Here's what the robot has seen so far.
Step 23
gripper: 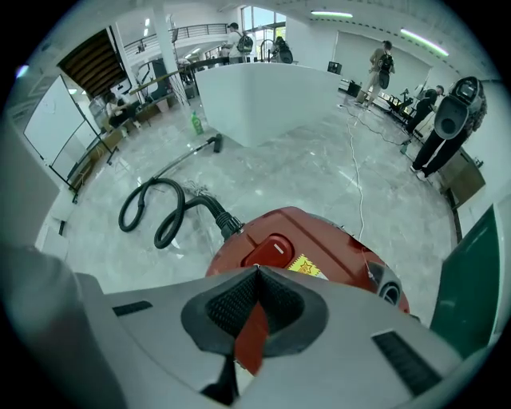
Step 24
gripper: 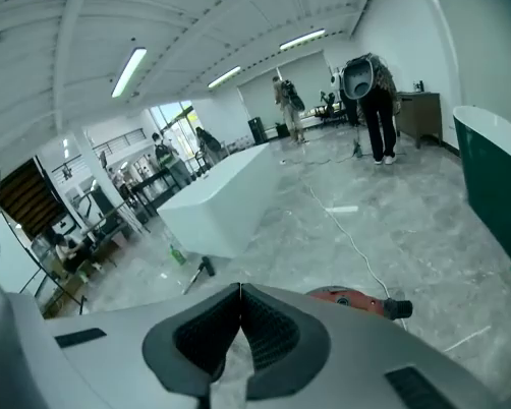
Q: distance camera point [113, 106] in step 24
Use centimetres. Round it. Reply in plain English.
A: 243 centimetres or so.
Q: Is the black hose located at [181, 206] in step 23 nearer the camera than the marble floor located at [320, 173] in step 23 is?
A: Yes.
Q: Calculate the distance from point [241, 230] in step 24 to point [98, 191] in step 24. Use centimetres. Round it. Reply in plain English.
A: ~371 centimetres
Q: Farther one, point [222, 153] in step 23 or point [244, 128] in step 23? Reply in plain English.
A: That's point [222, 153] in step 23.
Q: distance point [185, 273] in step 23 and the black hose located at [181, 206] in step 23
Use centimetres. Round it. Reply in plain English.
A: approx 34 centimetres
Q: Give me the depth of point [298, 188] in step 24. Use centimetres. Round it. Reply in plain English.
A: Somewhere near 191 centimetres.
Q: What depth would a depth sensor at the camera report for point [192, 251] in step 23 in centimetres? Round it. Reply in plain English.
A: Looks like 55 centimetres.
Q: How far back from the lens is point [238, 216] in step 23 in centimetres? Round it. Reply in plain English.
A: It's about 63 centimetres away.
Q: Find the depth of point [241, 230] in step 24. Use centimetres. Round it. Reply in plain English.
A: Roughly 130 centimetres.
